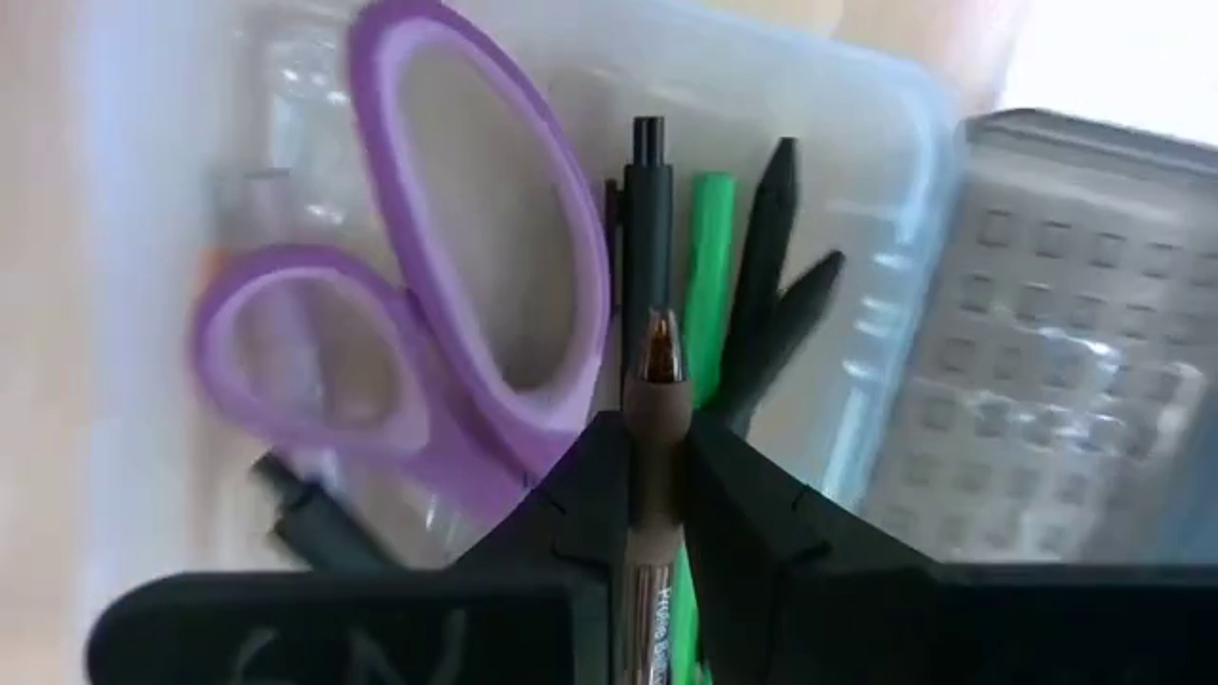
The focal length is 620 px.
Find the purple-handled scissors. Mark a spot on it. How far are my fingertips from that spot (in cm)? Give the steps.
Where the fingertips would meet: pixel (667, 445), depth ≈ 10.9 cm
Purple-handled scissors: pixel (476, 436), depth ≈ 12.6 cm
Ahead = object depth − fingertip depth = 12.6 − 10.9 = 1.7 cm
Right of the fingertips ≈ -3.7 cm
Down from the fingertips ≈ 0.1 cm
Distance = √(ahead² + right² + down²) = √(1.7² + (-3.7)² + 0.1²) = 4.1 cm
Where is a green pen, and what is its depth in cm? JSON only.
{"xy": [708, 292], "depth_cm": 13.4}
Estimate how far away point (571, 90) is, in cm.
12.9
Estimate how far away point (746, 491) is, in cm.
7.5
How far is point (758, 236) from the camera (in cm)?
13.5
